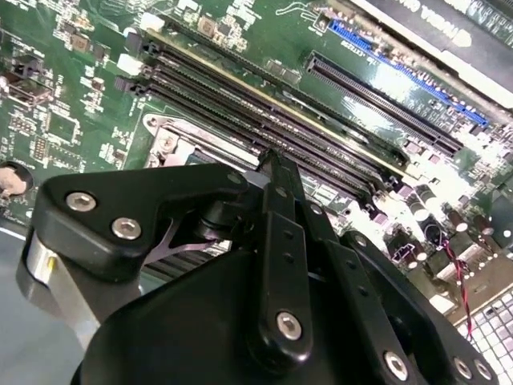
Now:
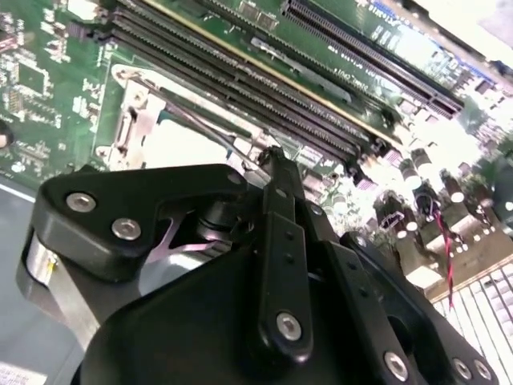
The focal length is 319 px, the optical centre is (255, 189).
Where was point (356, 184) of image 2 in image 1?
[372, 218]
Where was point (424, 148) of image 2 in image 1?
[427, 184]
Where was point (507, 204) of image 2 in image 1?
[505, 231]
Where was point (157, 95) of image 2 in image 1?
[186, 140]
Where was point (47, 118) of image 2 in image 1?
[71, 164]
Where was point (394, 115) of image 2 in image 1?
[403, 154]
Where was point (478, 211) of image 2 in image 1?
[480, 239]
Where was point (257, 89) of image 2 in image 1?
[280, 134]
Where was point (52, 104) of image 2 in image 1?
[78, 151]
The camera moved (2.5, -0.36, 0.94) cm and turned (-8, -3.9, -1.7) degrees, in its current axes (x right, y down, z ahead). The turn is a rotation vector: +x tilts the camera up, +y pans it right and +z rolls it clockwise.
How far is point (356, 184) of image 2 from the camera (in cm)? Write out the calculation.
In image 1: (372, 218)
Lens distortion: small
With the camera's turn undone = (372, 218) rotated by (8, 3.9, 1.7) degrees = (397, 177)
Parallax in x = 397 - 356 = 41 px
Pixels from centre = 397 - 255 = 142 px
Depth = (focal length * move right - pixels from centre * move ahead) / parallax = (319 * 2.5 - 142 * 0.94) / 41 = (797.5 - 133.48) / 41 = 664.02 / 41 = 16.2 cm
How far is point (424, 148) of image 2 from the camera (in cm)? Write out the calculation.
In image 1: (427, 184)
Lens distortion: small
With the camera's turn undone = (427, 184) rotated by (8, 3.9, 1.7) degrees = (459, 144)
Parallax in x = 459 - 424 = 35 px
Pixels from centre = 459 - 255 = 204 px
Depth = (focal length * move right - pixels from centre * move ahead) / parallax = (319 * 2.5 - 204 * 0.94) / 35 = (797.5 - 191.76) / 35 = 605.74 / 35 = 17.3 cm
